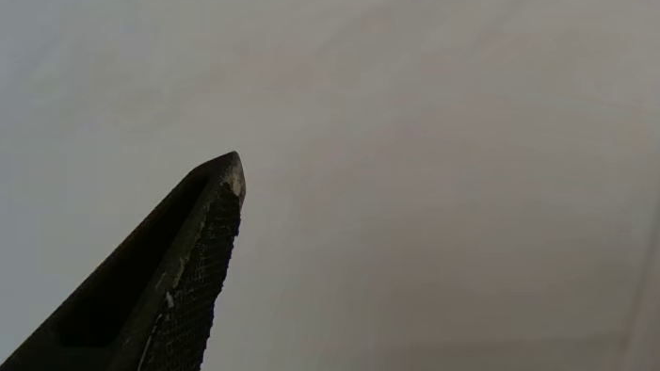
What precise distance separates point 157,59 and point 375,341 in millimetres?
131

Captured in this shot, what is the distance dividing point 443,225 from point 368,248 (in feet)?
0.065

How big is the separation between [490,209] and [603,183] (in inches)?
1.05

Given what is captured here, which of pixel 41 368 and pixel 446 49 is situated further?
pixel 446 49

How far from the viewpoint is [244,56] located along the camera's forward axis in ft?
0.668

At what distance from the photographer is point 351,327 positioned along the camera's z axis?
14.7 cm

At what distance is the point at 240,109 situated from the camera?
7.60 inches

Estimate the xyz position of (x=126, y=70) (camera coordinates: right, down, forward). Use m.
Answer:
(-0.069, -0.040, 0.227)

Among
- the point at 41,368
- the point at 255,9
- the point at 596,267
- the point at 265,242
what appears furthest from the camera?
the point at 255,9

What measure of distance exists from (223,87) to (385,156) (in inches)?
2.59

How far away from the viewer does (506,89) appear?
15.5 centimetres

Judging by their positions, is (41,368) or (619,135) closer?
(41,368)

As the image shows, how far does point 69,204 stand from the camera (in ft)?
0.688

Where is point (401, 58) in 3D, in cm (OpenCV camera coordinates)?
(2.1, -3.6, 17.5)

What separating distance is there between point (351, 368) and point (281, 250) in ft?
0.123

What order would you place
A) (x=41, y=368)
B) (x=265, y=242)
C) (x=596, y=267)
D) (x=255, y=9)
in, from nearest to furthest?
(x=41, y=368), (x=596, y=267), (x=265, y=242), (x=255, y=9)

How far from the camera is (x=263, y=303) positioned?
6.29 inches

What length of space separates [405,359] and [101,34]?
0.174 m

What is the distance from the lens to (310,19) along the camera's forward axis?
198 millimetres

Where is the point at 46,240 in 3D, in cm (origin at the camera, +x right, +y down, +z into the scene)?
(-8.8, 1.7, 20.8)

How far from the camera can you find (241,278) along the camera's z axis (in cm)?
16.6

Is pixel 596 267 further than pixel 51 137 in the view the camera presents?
No

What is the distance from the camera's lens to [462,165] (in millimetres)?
151
